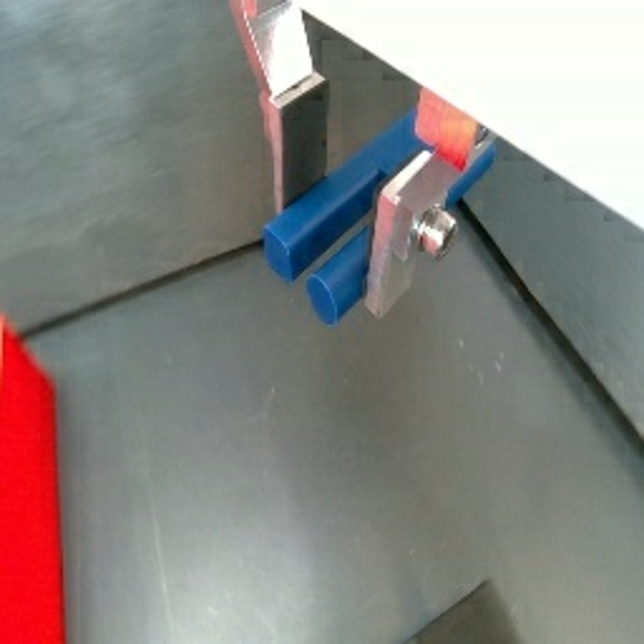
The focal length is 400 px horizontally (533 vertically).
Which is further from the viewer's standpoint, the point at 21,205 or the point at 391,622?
the point at 21,205

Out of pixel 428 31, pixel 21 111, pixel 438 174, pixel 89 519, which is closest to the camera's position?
pixel 428 31

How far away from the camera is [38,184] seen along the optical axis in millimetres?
242

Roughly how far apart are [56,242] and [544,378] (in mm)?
311

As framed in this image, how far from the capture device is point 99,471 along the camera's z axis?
0.705 feet

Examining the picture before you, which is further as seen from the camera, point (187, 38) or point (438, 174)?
point (187, 38)

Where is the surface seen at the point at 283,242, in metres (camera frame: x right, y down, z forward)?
(-0.011, -0.022, 0.141)

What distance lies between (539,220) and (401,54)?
0.220 meters

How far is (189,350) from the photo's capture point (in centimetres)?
25.1

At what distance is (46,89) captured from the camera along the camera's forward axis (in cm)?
23.7

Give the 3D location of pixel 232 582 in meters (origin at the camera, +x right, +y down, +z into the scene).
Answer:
(-0.040, 0.093, 0.189)

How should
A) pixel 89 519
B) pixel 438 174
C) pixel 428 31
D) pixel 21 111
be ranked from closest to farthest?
pixel 428 31
pixel 438 174
pixel 89 519
pixel 21 111

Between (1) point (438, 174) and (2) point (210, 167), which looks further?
(2) point (210, 167)

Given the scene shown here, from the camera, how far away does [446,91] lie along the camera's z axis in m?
0.076

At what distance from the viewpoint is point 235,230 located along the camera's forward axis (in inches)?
10.95

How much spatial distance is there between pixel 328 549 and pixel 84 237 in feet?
0.684

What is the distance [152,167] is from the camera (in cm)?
25.8

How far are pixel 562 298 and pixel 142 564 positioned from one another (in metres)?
0.264

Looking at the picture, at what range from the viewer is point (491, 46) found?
0.218ft

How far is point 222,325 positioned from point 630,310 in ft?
0.791

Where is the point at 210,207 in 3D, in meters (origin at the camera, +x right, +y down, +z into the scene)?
(-0.072, -0.061, 0.271)

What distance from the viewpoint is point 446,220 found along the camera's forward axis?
114mm

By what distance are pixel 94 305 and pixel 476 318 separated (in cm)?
25.4
